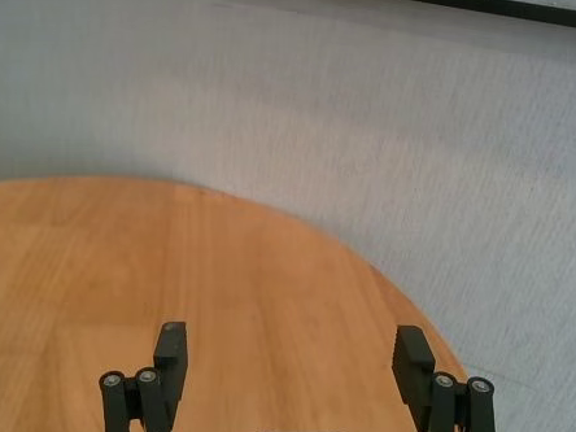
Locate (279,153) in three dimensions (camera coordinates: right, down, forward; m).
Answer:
(-0.010, -0.066, 0.543)

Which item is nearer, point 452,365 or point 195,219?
point 452,365

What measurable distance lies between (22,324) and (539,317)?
1.532ft

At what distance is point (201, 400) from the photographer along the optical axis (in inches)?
13.30

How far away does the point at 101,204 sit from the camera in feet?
1.747

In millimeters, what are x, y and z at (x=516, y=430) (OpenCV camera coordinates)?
(251, 236, 583)

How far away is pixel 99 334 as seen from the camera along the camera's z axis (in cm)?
37.5

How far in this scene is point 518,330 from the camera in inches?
20.94

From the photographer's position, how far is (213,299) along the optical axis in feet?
1.400

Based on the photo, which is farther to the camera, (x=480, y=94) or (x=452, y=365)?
(x=480, y=94)

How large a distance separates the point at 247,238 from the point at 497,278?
9.81 inches

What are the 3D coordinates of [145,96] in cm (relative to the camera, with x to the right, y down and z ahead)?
(-16.3, -13.6, 57.2)

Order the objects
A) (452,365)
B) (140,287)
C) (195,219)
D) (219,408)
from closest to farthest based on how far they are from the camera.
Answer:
(219,408) → (452,365) → (140,287) → (195,219)

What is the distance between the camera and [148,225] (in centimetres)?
51.1

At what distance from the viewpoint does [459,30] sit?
43.2 cm

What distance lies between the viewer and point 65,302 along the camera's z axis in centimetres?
39.6

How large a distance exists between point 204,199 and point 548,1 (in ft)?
1.211

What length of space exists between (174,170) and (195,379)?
309 mm

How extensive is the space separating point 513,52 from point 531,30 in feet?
0.067

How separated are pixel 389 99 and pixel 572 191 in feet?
0.580

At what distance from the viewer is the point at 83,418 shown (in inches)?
12.31

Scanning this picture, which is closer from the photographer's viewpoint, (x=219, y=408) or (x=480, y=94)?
(x=219, y=408)

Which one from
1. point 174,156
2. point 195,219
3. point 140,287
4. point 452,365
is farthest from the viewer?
point 174,156
